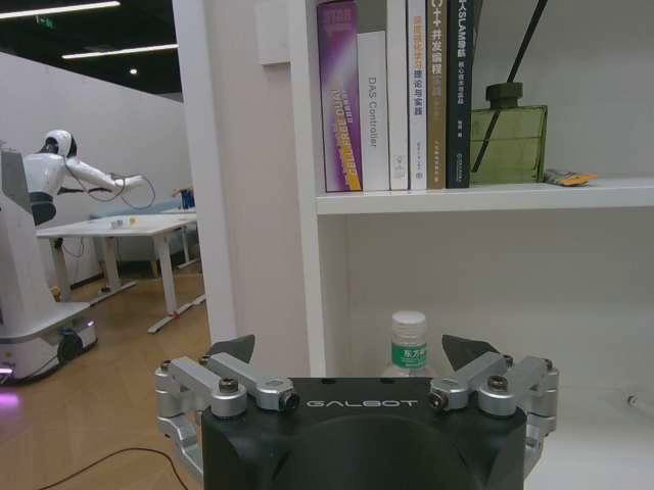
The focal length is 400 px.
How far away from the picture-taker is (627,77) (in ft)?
1.81

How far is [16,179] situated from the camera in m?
2.14

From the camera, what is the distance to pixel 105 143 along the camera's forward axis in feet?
13.88

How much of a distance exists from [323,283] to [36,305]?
8.092 ft

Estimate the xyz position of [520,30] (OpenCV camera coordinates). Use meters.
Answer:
(0.270, -0.309, 0.560)

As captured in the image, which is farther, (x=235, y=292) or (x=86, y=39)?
(x=86, y=39)

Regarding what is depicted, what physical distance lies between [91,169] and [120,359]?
3.926 ft

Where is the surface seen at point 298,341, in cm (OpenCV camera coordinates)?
(-5.3, 16.6, 72.7)

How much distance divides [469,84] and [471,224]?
25.9 centimetres

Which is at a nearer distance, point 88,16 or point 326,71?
point 326,71

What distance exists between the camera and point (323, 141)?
17.97 inches

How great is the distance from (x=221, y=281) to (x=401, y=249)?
31.9 centimetres

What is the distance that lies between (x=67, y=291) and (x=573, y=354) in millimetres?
3569

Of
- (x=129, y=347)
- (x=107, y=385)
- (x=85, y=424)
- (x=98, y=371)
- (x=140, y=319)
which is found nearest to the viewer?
(x=85, y=424)

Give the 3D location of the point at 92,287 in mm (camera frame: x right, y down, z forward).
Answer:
(-2279, 366, 3864)

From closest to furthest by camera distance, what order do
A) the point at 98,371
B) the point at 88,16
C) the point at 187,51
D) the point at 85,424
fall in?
the point at 187,51 → the point at 85,424 → the point at 98,371 → the point at 88,16

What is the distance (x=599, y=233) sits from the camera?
0.60 metres

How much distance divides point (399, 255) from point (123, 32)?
20.381 ft

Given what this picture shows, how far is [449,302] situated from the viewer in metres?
0.66

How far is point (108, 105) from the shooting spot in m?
4.32

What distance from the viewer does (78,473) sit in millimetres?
1551

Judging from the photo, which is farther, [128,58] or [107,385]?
[128,58]

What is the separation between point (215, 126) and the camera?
2.164 feet
